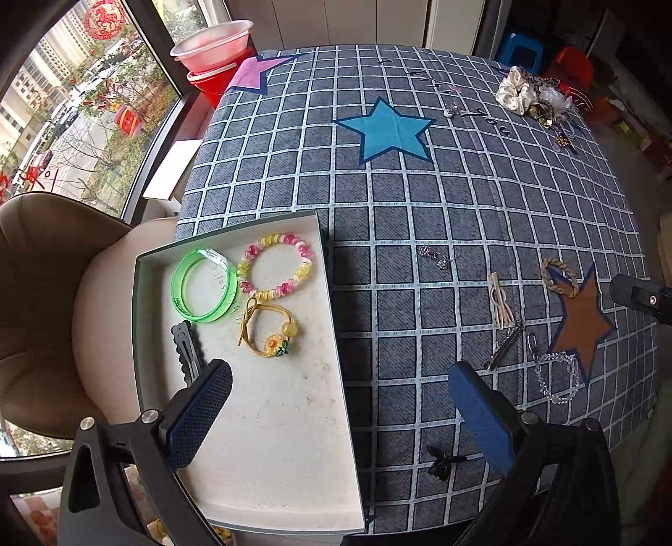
The spot at pixel (363, 482) sits 0.190m from the camera.
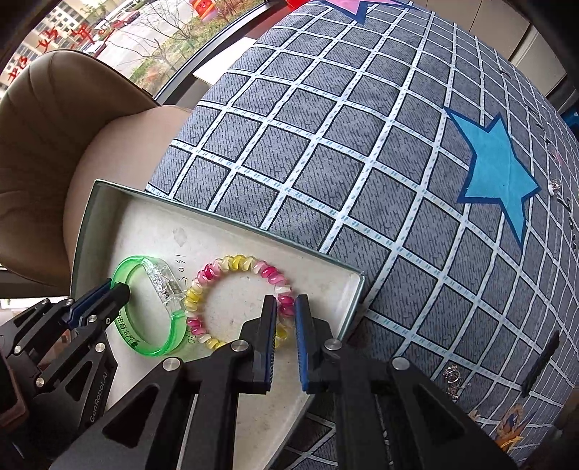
The spot at pixel (235, 148) sits 0.146m from the camera.
